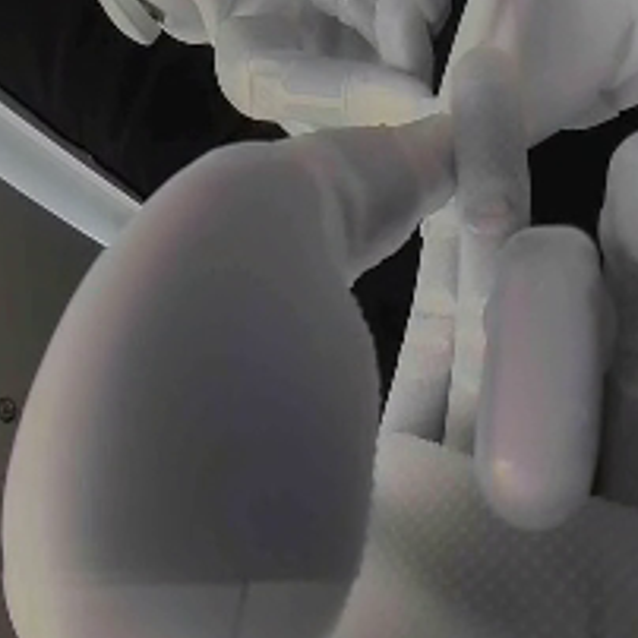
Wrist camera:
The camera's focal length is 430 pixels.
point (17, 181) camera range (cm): 134.2
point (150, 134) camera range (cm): 153.9
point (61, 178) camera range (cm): 152.0
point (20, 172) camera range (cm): 135.8
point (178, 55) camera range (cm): 123.4
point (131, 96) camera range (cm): 137.6
